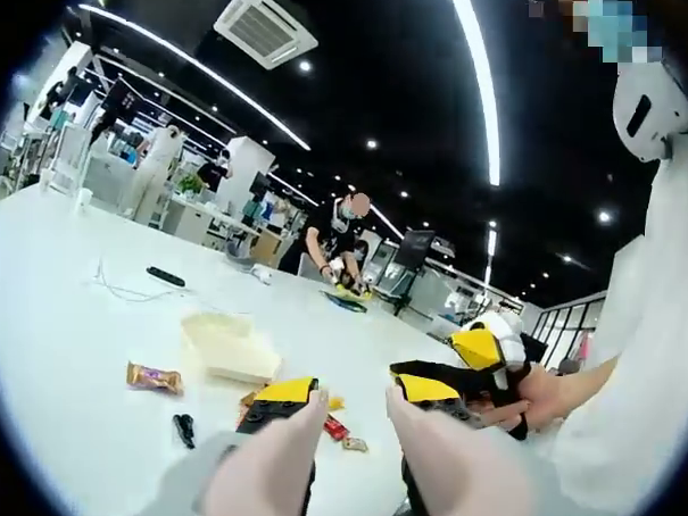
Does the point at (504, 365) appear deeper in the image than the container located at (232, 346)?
No.
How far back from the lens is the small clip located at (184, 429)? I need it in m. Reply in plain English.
The distance from the camera to the small clip located at (184, 429) is 0.173 m.
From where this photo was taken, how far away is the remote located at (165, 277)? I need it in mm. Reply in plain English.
The remote located at (165, 277) lies at roughly 487 mm from the camera.
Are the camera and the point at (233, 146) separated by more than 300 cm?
Yes.
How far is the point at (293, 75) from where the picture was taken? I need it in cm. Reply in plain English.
In this image, the depth of the point at (293, 75) is roughly 237.2 cm.
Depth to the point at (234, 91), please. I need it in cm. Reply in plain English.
The z-distance from the camera to the point at (234, 91) is 274.1 cm.
